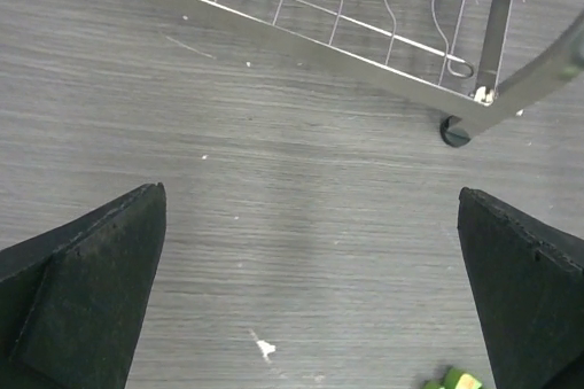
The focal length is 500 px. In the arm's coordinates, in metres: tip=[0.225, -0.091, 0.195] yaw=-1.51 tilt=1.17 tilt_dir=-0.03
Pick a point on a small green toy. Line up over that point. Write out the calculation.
Small green toy: at (462, 384)
Going straight down, the gripper lands at: (253, 245)
Offset right in the image: about 0.129 m
Offset up in the image: about -0.085 m
Image right, in the arm's axes = (cos(yaw), sin(yaw)) = (cos(-1.51), sin(-1.51)) = (0.061, -0.998)
Image up, in the arm's axes = (-sin(yaw), cos(yaw)) = (0.998, 0.061)
Move = offset right * image right + offset up * image up = 0.129 * (0.061, -0.998) + (-0.085) * (0.998, 0.061) = (-0.077, -0.134) m
Goal = tip + move = (0.225, -0.091) + (-0.077, -0.134) = (0.148, -0.225) m
Length of the move = sqrt((-0.077)^2 + (-0.134)^2) = 0.155 m
Lined up before the move (within 0.02 m)? 0.155 >= 0.02, so no
